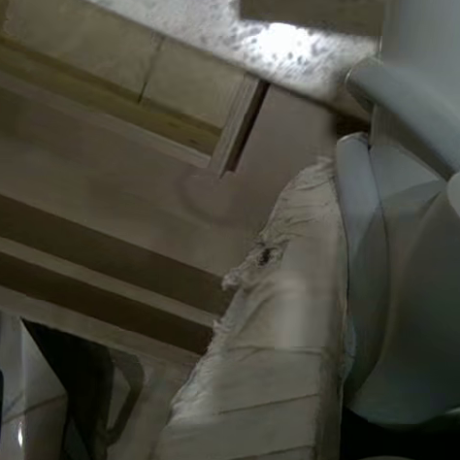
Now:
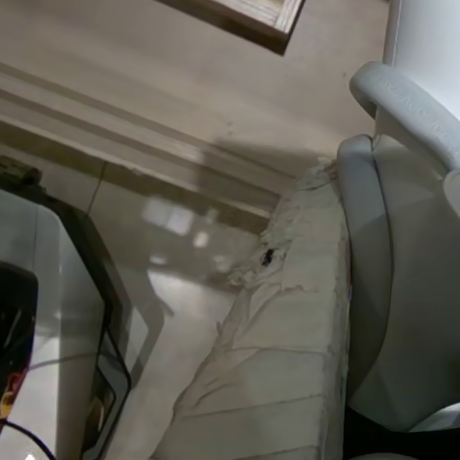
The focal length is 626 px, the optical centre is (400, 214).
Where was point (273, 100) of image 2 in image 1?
[225, 216]
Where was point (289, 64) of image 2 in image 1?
[240, 179]
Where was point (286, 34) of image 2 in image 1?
[229, 166]
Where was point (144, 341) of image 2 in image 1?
[124, 403]
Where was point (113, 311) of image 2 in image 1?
[78, 397]
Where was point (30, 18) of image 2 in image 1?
out of view
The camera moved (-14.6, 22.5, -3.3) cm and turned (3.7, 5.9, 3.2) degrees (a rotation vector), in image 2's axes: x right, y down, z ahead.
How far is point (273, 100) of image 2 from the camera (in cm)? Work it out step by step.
Same point in image 1: (225, 216)
Lens distortion: small
Without the rotation = (225, 216) rotated by (-3.7, -5.9, -3.2) degrees = (154, 269)
Shift in y = 269 - 100 = 169 px
Pixels from centre = 269 - 214 = 55 px
Depth = (focal length · move down - pixels from centre · move ahead) / shift = (626 · 22.5 - 55 · (-3.3)) / 169 = (14085 - (-181.5)) / 169 = 14266.5 / 169 = 84.4 cm
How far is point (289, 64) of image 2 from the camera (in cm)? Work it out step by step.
Same point in image 1: (240, 179)
Lens distortion: small
Without the rotation = (240, 179) rotated by (-3.7, -5.9, -3.2) degrees = (169, 230)
Shift in y = 230 - 64 = 166 px
Pixels from centre = 230 - 214 = 16 px
Depth = (focal length · move down - pixels from centre · move ahead) / shift = (626 · 22.5 - 16 · (-3.3)) / 166 = (14085 - (-52.8)) / 166 = 14137.8 / 166 = 85.2 cm
